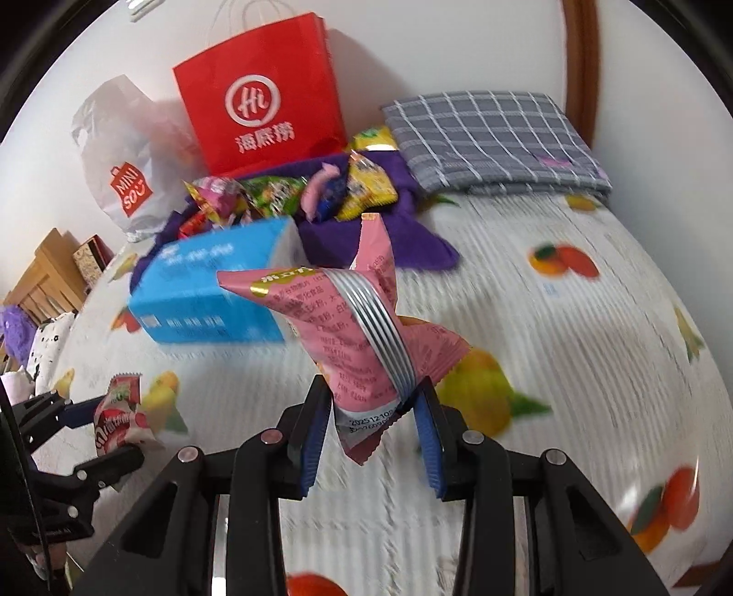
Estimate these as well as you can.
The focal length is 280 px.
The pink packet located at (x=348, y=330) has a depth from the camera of 8.2 centimetres.
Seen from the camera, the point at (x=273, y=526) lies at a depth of 4.5 centimetres.
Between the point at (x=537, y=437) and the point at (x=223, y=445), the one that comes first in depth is the point at (x=537, y=437).
